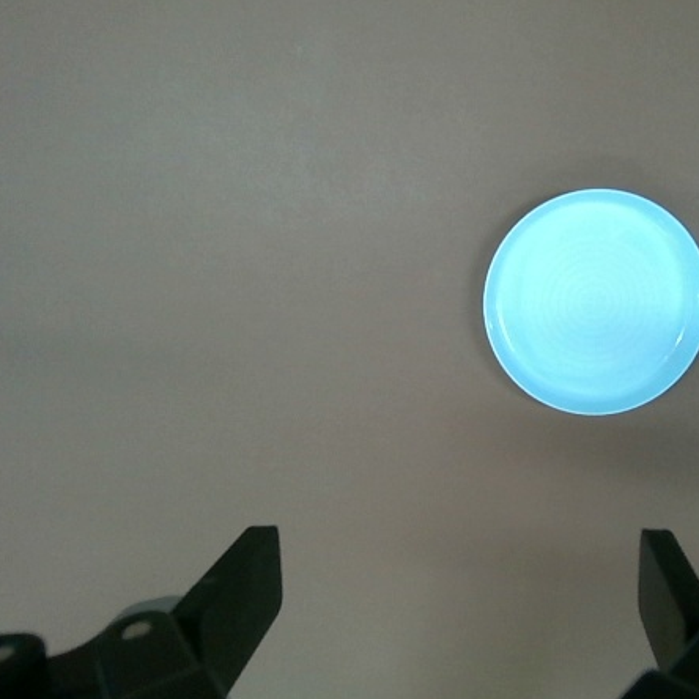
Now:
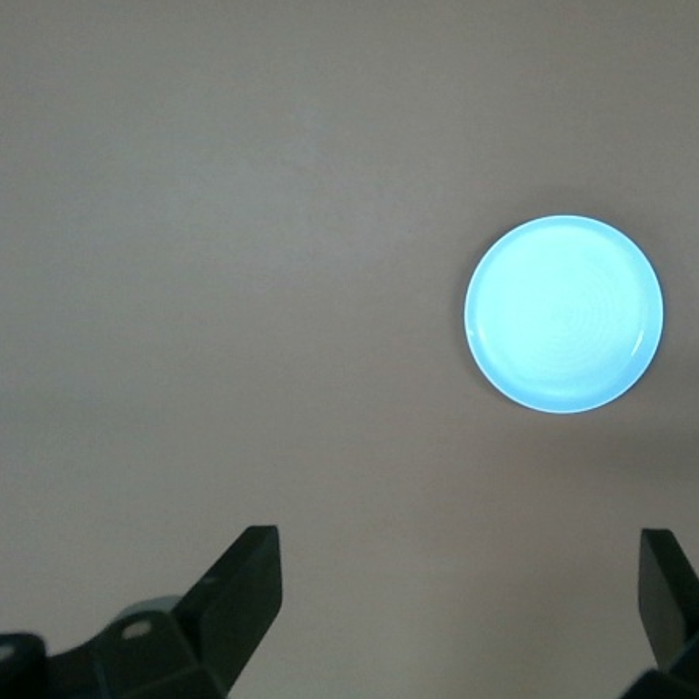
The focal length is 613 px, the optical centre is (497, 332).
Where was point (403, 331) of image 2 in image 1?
[412, 309]
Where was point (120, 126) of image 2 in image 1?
[96, 45]
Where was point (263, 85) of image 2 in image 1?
[267, 9]
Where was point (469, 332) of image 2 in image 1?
[488, 316]
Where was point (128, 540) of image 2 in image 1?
[88, 519]
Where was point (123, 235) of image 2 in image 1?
[96, 174]
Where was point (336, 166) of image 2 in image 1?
[346, 111]
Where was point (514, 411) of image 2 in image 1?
[530, 408]
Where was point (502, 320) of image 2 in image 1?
[526, 305]
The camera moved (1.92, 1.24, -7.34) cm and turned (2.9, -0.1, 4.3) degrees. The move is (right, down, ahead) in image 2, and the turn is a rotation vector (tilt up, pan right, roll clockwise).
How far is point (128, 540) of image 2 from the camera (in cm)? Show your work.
Same point in image 1: (88, 519)
Lens distortion: small
With the camera's turn undone = (88, 519) rotated by (-2.9, 0.1, -4.3) degrees = (99, 584)
Disparity in y = 584 - 540 = 44 px
Pixels from centre = 584 - 332 = 252 px
Depth = (focal length * move down - pixels from centre * move ahead) / disparity = (613 * 1.24 - 252 * (-7.34)) / 44 = (760.12 - (-1849.68)) / 44 = 2609.8 / 44 = 59.3 cm
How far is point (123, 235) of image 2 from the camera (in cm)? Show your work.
Same point in image 1: (96, 174)
Lens distortion: small
With the camera's turn undone = (96, 174) rotated by (-2.9, 0.1, -4.3) degrees = (92, 237)
Disparity in x = 92 - 123 = -31 px
Pixels from centre = 92 - 497 = -405 px
Depth = (focal length * move right - pixels from centre * move ahead) / disparity = (613 * 1.92 - (-405) * (-7.34)) / (-31) = (1176.96 - 2972.7) / (-31) = -1795.74 / (-31) = 57.9 cm
